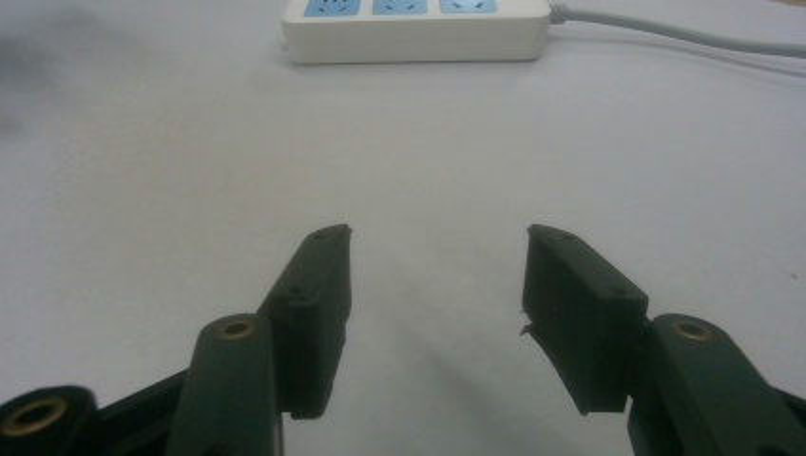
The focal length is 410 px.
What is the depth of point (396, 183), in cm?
19.8
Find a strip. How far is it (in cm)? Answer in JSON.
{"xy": [415, 33], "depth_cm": 25.3}
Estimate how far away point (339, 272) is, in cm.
8.8
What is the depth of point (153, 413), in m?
0.062
